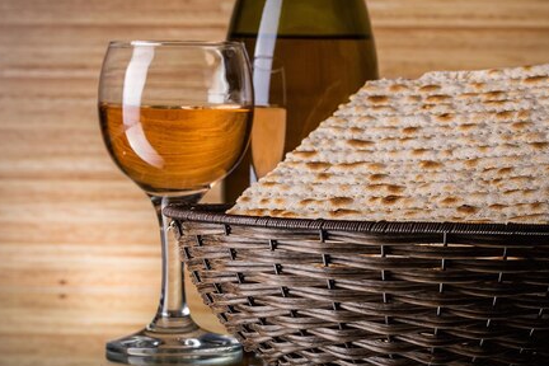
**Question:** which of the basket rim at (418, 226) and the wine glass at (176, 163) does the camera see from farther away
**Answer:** My answer is the wine glass.

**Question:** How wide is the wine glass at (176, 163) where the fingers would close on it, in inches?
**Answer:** My estimate is 2.6in.

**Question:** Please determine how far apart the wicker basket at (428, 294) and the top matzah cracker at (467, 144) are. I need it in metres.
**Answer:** roughly 0.109m

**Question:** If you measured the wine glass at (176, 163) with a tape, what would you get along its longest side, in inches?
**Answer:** I'd put the wine glass at (176, 163) at 6.9in.

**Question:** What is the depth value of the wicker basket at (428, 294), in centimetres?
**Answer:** Roughly 75.0cm from the viewpoint.

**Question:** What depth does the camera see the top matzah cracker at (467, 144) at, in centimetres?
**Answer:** The depth is 83.2cm.

